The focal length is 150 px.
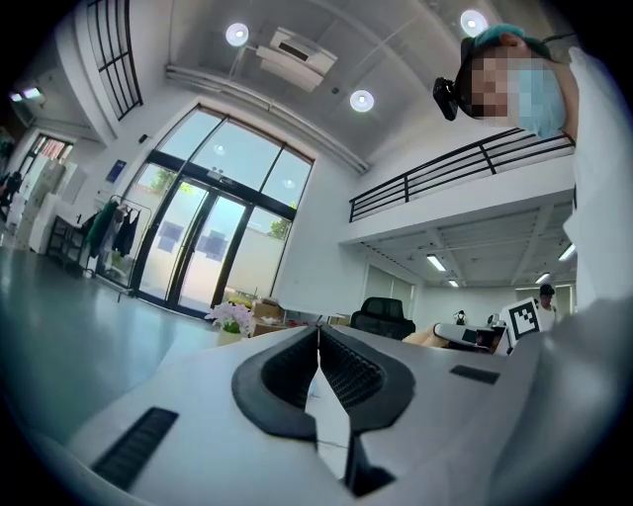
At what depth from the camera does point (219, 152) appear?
2.490 meters

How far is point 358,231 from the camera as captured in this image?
3.047m

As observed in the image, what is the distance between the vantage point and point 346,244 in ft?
11.898

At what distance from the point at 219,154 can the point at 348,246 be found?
3.633m

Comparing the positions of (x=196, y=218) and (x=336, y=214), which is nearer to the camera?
(x=196, y=218)

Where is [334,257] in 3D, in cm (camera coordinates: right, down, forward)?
(40.8, 10.3, 339.9)

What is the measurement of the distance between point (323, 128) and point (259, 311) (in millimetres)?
4651

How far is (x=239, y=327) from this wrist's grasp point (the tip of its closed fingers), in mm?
538

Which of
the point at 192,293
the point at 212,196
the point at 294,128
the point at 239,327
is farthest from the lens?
the point at 294,128

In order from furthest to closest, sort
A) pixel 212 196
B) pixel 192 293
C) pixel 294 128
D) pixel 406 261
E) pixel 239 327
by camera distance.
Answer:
pixel 406 261 > pixel 294 128 > pixel 212 196 > pixel 192 293 > pixel 239 327

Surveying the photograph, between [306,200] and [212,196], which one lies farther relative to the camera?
[306,200]

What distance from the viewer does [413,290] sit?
5345mm

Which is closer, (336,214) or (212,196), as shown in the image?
(212,196)

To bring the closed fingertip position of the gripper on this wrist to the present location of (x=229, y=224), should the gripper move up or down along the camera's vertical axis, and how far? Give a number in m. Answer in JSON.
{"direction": "up", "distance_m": 0.589}

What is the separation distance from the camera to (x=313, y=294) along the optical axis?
3.008m

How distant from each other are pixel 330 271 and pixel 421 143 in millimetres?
3577

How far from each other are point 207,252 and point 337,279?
2.721 metres

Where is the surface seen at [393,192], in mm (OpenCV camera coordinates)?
(1608, -1288, 2833)

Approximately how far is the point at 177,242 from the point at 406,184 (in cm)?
430.8

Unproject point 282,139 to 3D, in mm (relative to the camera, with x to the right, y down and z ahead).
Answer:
(-878, -2883, 3215)

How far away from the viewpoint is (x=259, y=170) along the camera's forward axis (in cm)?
294.9

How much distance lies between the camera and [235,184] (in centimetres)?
263.0

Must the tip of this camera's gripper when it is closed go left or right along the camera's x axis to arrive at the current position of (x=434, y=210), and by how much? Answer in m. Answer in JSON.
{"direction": "right", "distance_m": 1.719}

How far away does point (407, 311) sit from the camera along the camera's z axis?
196.39 inches

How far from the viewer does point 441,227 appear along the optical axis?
220.9 centimetres

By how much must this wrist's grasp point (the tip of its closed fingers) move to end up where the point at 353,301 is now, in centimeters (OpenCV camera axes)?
(90.1, 116.6, 344.7)

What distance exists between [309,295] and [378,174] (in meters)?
3.400
